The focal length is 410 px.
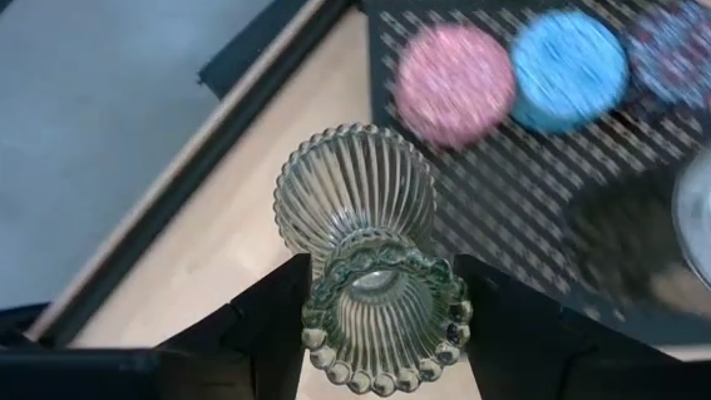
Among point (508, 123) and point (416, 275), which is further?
point (508, 123)

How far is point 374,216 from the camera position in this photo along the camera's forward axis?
11.5 centimetres

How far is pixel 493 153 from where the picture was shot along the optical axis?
255mm

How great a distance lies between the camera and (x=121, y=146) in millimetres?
1234

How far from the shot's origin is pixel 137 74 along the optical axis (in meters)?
1.265

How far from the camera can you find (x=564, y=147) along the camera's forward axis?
257 mm

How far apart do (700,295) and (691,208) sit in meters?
0.039

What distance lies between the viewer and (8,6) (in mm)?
1275

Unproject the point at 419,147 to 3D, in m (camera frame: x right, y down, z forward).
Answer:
(0.039, -0.033, 0.253)

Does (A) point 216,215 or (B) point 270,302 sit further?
(A) point 216,215

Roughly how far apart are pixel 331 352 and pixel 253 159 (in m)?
0.317

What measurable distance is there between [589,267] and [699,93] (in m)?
0.110

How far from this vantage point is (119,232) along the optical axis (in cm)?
36.6

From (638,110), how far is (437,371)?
23.0cm

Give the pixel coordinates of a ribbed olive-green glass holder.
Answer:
[366,266]

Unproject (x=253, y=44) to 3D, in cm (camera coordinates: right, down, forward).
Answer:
(-19.7, -30.1, 77.9)

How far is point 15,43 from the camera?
126.0cm

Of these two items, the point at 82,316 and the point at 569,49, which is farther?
the point at 82,316
